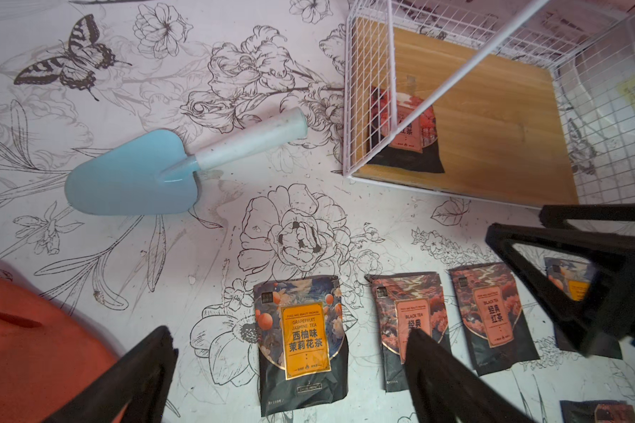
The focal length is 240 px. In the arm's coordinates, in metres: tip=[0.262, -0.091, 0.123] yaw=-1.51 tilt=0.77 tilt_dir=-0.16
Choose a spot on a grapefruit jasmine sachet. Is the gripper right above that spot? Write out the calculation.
Grapefruit jasmine sachet: at (301, 340)
Where the gripper would land: (262, 309)
Error right in the picture ~ 0.032 m
Error up in the picture ~ -0.023 m
Picture right, in the arm's axes = (cos(yaw), sin(yaw)) = (cos(-1.51), sin(-1.51)) = (0.061, -0.998)
Picture up, in the arm's axes = (-sin(yaw), cos(yaw)) = (0.998, 0.061)
Move = error right * picture right + error up * picture up = 0.032 * (0.061, -0.998) + (-0.023) * (0.998, 0.061) = (-0.021, -0.033) m
Goal = tip + move = (0.262, -0.091) + (-0.021, -0.033) = (0.241, -0.124) m
Length of the move = sqrt((-0.021)**2 + (-0.033)**2) = 0.039 m
Lined up (within 0.02 m)? 0.039 >= 0.02, so no
